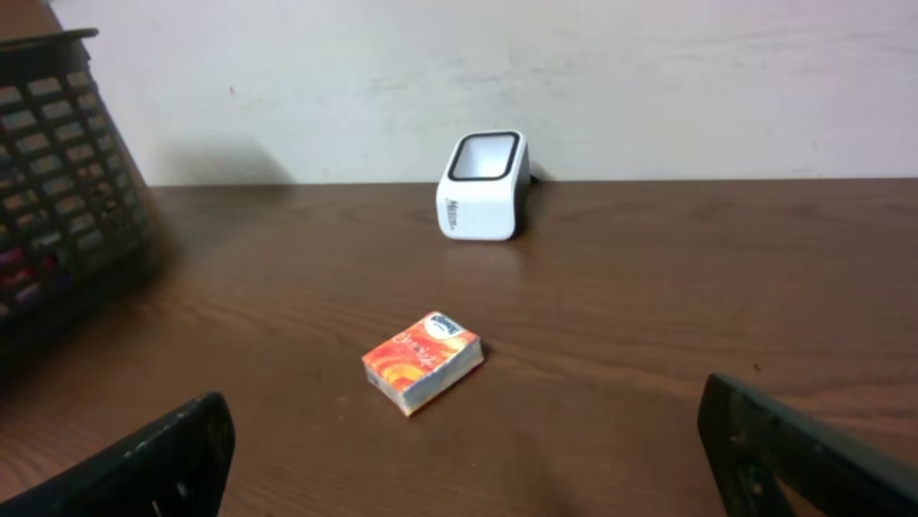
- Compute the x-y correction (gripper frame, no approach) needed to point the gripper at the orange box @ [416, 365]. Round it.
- left: 3 cm, down: 13 cm
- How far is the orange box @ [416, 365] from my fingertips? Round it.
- 23 cm
